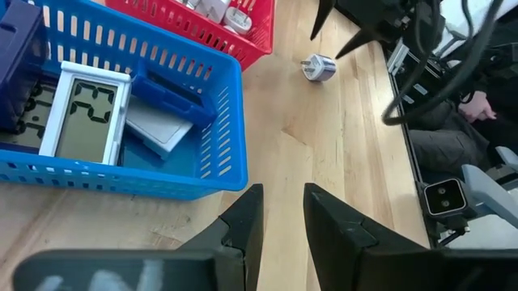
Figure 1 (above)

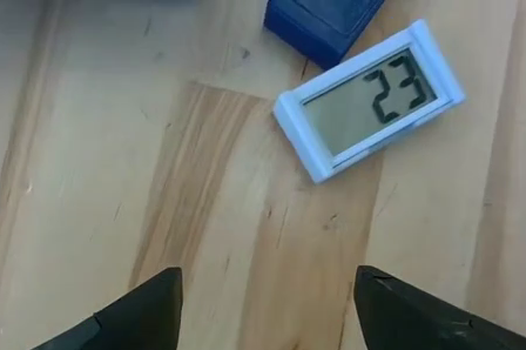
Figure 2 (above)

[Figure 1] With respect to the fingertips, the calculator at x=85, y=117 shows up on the left side of the frame.
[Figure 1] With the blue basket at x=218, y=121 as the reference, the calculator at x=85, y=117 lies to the left in the picture.
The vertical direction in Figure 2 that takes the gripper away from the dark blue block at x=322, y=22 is down.
